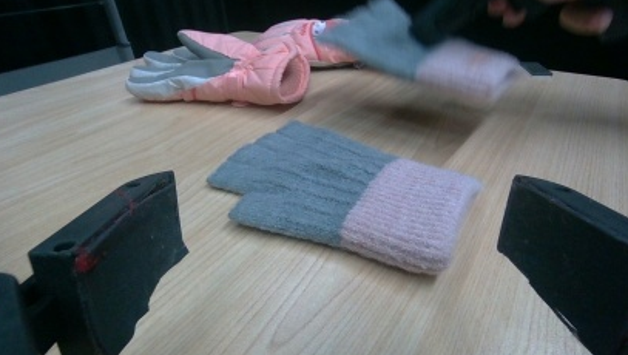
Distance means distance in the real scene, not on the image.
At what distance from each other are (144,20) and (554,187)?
3.531 ft

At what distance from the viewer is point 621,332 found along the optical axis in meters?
0.062

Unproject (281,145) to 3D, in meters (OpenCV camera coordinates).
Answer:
(-0.024, -0.023, 0.247)

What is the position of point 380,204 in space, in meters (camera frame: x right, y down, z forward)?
(0.035, 0.014, 0.180)

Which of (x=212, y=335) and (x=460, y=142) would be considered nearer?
(x=212, y=335)

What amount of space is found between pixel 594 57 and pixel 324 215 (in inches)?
16.30

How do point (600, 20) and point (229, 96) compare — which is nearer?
point (600, 20)

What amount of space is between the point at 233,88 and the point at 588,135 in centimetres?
30.1

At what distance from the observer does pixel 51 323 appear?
0.200 feet

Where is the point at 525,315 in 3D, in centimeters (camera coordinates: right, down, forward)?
(8.9, 5.8, 14.1)

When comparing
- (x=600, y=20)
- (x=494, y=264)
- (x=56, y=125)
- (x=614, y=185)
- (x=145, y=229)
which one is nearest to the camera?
(x=145, y=229)

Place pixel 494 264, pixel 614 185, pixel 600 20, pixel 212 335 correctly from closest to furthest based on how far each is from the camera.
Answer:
pixel 212 335
pixel 494 264
pixel 614 185
pixel 600 20

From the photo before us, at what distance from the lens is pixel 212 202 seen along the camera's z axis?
212 millimetres

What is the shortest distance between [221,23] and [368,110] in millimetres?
760

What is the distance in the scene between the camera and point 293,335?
138 mm

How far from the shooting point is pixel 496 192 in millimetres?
210

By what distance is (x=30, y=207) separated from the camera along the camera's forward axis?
0.702 feet

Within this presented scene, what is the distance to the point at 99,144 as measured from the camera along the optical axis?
0.931 ft

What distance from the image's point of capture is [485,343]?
0.133 meters

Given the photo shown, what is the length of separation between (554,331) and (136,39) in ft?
3.591

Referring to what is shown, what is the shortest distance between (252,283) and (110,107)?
0.295m

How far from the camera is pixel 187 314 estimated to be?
14.8 centimetres

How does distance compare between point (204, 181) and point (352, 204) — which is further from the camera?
point (204, 181)
